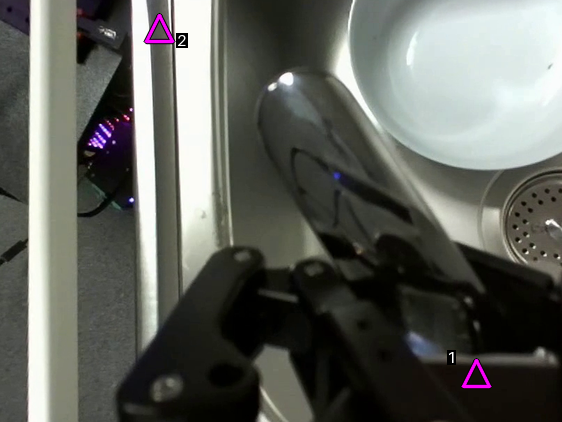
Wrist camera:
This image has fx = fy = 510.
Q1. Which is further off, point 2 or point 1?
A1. point 2

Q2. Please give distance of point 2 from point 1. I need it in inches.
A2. 10.3

